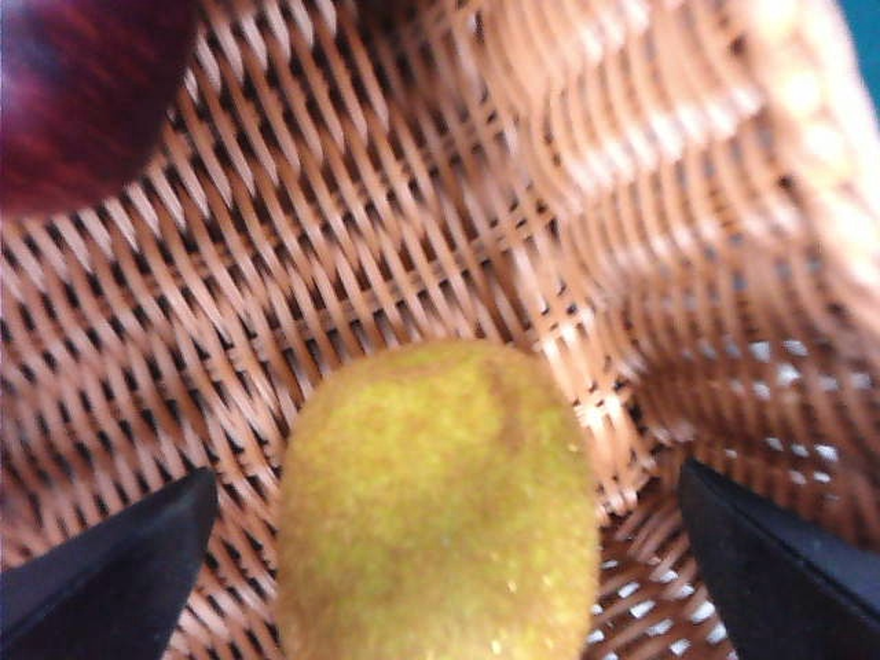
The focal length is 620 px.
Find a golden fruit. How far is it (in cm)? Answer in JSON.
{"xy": [437, 512], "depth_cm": 9.7}
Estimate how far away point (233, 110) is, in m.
0.13
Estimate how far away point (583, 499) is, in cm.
10.9
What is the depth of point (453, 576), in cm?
9.8
